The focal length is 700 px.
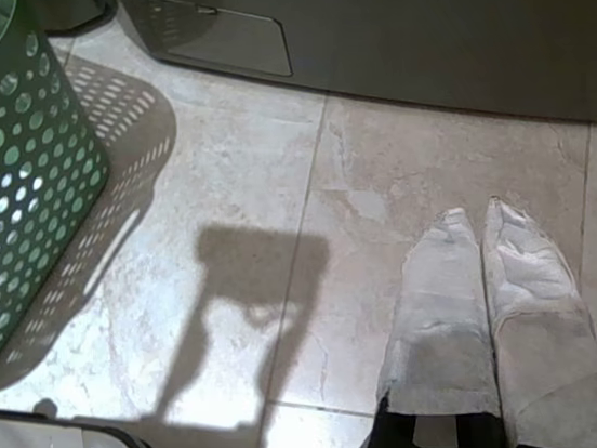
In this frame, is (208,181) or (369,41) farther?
(208,181)

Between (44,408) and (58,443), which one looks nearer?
(58,443)

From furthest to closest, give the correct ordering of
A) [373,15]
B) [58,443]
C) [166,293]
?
[166,293] → [373,15] → [58,443]

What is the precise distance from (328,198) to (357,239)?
6.2 cm

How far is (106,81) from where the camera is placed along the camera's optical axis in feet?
3.054

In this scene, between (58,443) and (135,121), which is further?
(135,121)

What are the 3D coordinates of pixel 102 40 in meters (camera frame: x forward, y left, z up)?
(0.955, 0.243, 0.232)

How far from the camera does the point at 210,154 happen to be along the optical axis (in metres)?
0.877

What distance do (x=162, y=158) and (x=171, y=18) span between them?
0.163 metres

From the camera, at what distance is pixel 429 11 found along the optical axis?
2.218ft

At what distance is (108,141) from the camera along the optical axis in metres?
0.901

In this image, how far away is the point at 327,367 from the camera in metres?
0.770

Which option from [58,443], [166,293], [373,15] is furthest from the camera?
[166,293]

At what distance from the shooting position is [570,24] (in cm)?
64.6

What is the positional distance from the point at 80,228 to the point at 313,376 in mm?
322

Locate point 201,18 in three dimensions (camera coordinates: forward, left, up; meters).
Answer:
(0.797, 0.100, 0.221)

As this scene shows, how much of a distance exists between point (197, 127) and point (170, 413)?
342 millimetres

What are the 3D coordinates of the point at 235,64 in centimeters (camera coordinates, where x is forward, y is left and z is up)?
(86.4, 7.1, 18.8)

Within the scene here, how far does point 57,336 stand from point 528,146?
1.915ft

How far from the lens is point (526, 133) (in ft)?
2.732

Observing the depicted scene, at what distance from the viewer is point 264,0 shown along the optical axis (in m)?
0.734

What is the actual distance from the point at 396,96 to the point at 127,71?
13.48 inches

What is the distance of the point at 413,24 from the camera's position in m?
0.700
